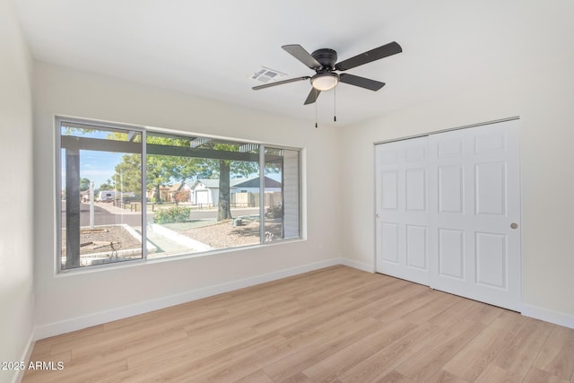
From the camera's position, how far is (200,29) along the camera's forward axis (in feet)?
7.04

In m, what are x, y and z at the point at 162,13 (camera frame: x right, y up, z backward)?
(-0.94, 1.34, -1.96)

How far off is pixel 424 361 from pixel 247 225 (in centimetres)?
281

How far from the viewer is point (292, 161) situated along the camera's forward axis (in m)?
4.71

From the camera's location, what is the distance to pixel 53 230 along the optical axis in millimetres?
2629

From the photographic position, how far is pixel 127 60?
2605 mm

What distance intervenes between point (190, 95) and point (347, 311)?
3403mm

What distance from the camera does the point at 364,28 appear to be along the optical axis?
211 cm

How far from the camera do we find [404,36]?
2219 mm

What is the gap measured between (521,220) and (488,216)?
0.33m

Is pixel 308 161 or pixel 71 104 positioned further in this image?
pixel 308 161

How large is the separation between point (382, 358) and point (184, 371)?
1646 mm

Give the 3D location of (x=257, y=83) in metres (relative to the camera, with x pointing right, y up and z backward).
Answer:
(-0.36, 1.32, -3.18)

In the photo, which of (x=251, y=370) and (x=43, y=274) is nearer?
(x=251, y=370)

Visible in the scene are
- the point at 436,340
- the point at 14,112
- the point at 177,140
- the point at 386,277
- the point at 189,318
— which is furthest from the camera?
the point at 386,277

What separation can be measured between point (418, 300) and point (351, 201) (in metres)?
2.09

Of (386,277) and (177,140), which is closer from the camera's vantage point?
(177,140)

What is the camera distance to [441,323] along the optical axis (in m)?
2.81

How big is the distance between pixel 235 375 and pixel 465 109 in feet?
13.1

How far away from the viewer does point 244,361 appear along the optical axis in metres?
2.19

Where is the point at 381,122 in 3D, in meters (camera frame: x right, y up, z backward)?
(1.63, 1.19, -4.46)

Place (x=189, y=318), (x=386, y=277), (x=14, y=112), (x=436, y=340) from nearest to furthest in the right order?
1. (x=14, y=112)
2. (x=436, y=340)
3. (x=189, y=318)
4. (x=386, y=277)

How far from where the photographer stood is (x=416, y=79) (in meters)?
3.03
